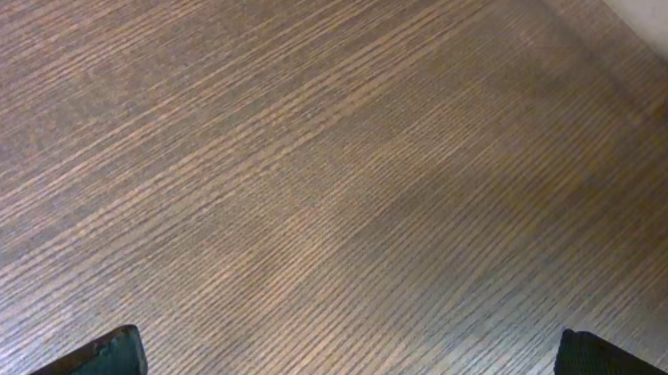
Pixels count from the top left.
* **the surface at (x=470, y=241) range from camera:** 0.21m
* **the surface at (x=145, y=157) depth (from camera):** 0.21m
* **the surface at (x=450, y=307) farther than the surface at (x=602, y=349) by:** 0.12m
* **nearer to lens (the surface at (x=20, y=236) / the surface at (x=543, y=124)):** the surface at (x=20, y=236)
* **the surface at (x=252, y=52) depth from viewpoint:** 0.23m
